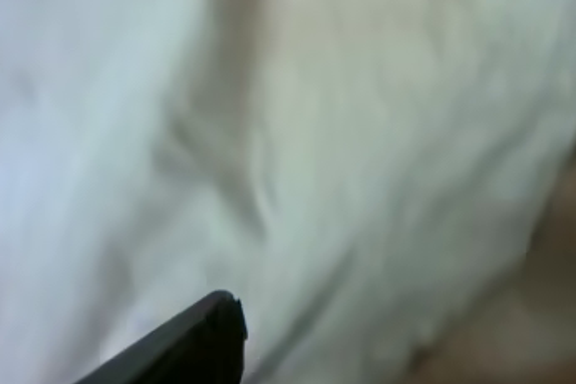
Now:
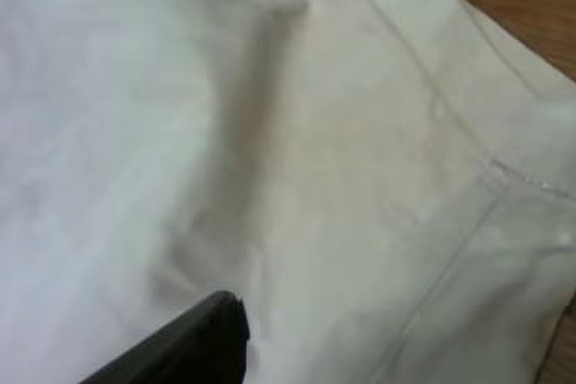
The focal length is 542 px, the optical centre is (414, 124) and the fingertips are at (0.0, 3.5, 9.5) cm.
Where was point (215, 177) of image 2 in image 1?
[210, 55]
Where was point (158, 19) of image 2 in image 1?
out of view
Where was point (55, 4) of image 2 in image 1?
out of view
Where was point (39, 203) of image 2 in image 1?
[33, 87]
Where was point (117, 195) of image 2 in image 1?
[111, 76]
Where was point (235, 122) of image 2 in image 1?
out of view
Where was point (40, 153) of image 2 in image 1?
[29, 38]
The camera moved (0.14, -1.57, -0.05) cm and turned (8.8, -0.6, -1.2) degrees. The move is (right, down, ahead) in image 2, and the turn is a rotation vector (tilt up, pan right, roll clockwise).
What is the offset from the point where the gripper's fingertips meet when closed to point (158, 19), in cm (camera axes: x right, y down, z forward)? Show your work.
Match in image 1: out of view, so can't triangulate
Depth by eye ≈ 20.6 cm
Right of the camera = (x − centre x) × depth ÷ focal length = (158 − 414) × 20.6 ÷ 542 = -9.7 cm
Down from the camera = (y − centre y) × depth ÷ focal length = (19 − 124) × 20.6 ÷ 542 = -4.0 cm
Offset = (right, down, depth) − fingertips = (-9.7, -4.0, 20.6) − (0.0, 3.5, 9.5) = (-9.7, -7.5, 11.1) cm
Between the fingers? no
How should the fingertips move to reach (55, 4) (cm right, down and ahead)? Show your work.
Match in image 1: out of view, so can't triangulate
Depth by eye ≈ 21.4 cm
Right of the camera = (x − centre x) × depth ÷ focal length = (55 − 414) × 21.4 ÷ 542 = -14.2 cm
Down from the camera = (y − centre y) × depth ÷ focal length = (4 − 124) × 21.4 ÷ 542 = -4.7 cm
Offset = (right, down, depth) − fingertips = (-14.2, -4.7, 21.4) − (0.0, 3.5, 9.5) = (-14.2, -8.2, 11.9) cm
Between the fingers? no
